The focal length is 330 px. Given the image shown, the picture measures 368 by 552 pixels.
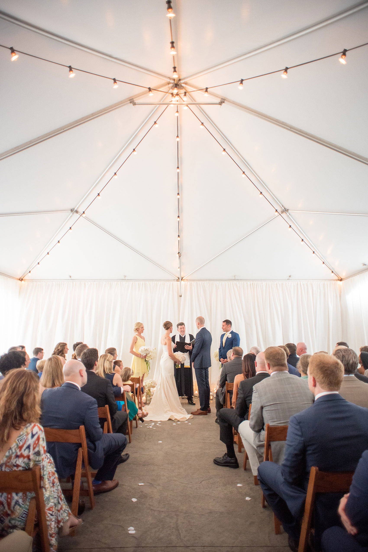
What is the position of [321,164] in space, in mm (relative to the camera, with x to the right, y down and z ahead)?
(2139, -1722, 5137)

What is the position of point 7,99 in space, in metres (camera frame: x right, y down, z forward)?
(-2.03, -2.02, 3.81)

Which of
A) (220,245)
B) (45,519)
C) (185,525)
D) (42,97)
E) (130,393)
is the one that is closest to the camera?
(45,519)

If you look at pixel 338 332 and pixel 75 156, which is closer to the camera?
pixel 75 156

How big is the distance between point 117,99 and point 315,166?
3141mm

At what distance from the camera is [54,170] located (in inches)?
213

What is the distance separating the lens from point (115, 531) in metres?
2.45

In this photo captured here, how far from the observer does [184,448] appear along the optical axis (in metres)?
4.39

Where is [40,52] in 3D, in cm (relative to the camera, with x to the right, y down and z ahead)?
(-152, -236, 350)

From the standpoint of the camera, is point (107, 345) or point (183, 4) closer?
point (183, 4)

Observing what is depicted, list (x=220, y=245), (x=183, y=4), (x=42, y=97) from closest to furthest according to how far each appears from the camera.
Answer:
(x=183, y=4) < (x=42, y=97) < (x=220, y=245)

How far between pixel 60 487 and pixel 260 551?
1393 mm

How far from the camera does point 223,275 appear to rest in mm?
9266

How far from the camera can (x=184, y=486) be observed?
323 centimetres

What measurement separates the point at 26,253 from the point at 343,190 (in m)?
6.97

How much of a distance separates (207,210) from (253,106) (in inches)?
98.0

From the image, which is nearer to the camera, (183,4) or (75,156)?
(183,4)

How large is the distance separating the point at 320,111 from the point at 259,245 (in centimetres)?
402

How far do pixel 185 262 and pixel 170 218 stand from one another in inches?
74.8

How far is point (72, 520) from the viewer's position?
2139mm

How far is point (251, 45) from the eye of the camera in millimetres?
3609

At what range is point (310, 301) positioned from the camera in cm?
957

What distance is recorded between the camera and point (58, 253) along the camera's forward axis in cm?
835
